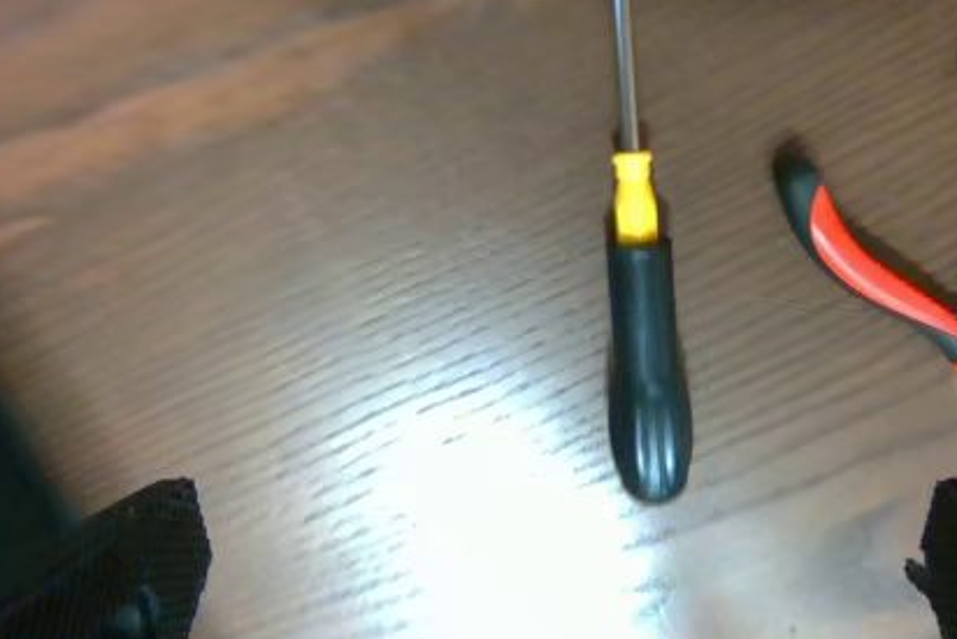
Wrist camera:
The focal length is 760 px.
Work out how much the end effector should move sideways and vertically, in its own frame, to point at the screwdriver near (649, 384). 2.5 cm to the right, 4.7 cm down
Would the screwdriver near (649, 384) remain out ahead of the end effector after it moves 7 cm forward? yep
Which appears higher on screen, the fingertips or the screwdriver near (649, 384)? the screwdriver near (649, 384)
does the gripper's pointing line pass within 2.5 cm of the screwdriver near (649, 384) nope
